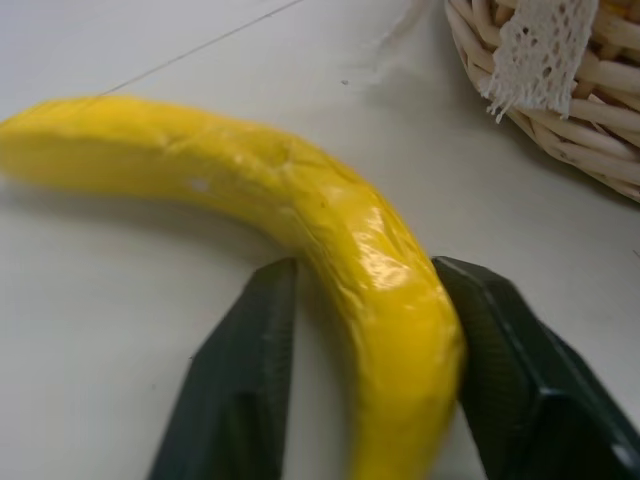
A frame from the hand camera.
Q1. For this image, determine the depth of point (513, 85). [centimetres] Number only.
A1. 11

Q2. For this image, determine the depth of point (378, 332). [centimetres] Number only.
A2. 7

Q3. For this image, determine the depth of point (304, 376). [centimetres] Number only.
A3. 9

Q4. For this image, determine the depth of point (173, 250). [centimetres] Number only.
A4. 11

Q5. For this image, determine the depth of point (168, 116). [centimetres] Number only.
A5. 10

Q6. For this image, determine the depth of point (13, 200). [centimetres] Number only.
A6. 12

